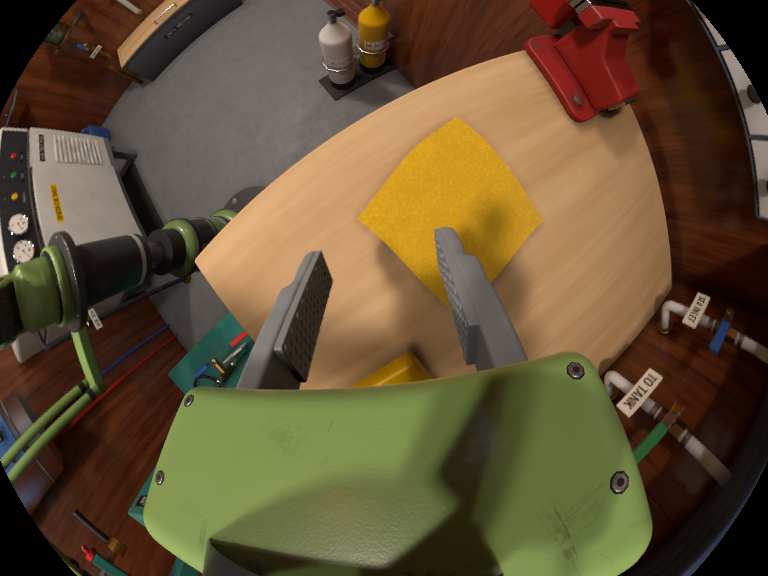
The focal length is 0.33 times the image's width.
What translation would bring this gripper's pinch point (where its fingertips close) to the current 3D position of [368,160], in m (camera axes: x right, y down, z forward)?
(-0.013, -0.099, 0.076)

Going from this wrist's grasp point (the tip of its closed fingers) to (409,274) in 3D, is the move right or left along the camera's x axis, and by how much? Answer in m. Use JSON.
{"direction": "right", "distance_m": 0.028}

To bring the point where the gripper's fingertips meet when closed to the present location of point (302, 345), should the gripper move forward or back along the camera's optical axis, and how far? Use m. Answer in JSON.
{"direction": "back", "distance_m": 0.049}

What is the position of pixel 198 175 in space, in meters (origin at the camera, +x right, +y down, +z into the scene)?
(-0.935, -0.567, 0.952)

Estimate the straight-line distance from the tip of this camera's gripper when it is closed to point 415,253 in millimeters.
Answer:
104

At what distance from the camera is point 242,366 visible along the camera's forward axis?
46.9cm

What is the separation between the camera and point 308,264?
0.407ft

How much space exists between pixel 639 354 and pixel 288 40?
5.773ft

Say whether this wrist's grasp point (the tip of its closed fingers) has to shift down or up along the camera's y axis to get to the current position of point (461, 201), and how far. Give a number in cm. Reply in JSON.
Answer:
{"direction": "up", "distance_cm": 6.3}

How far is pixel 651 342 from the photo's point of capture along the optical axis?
280mm

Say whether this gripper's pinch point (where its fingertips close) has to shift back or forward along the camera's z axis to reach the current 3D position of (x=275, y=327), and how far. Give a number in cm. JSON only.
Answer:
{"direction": "back", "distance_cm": 5.6}

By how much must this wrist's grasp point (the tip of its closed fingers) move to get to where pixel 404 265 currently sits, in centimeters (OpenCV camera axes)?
(2.2, 0.0, 10.6)

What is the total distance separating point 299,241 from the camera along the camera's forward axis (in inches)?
9.35

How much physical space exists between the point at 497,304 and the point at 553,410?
4.4cm

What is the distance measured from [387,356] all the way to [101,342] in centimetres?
143.7

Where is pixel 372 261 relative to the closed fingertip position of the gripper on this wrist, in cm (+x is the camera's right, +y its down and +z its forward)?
(-0.9, -0.4, 10.3)

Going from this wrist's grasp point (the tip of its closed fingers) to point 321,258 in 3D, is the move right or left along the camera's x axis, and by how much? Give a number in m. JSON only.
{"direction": "left", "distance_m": 0.032}

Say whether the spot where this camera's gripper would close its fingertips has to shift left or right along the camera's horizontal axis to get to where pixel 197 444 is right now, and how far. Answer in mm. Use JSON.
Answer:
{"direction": "left", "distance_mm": 42}

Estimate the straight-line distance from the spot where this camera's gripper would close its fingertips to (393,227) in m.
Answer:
0.098

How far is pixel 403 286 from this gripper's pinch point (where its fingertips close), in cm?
11.6
